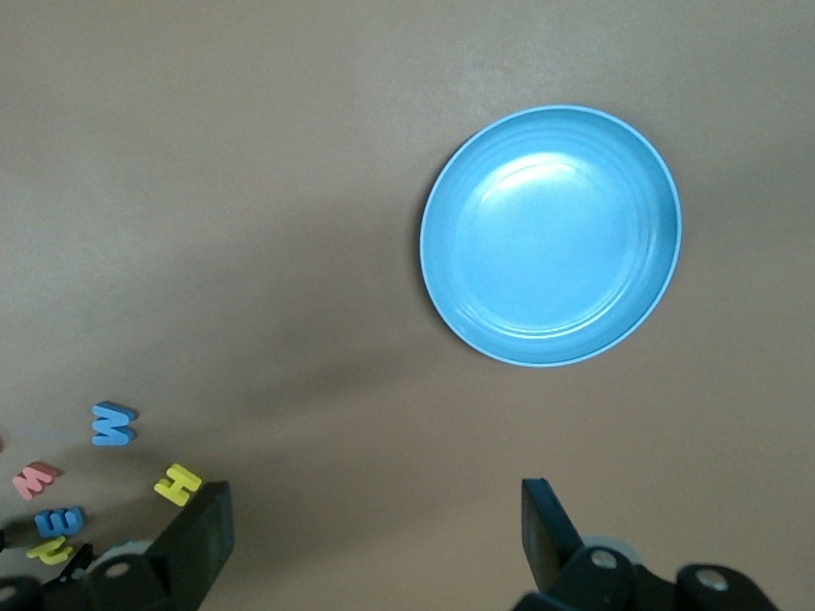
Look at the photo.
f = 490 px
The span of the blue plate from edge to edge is 7.7 inches.
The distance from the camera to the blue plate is 15.2 inches.
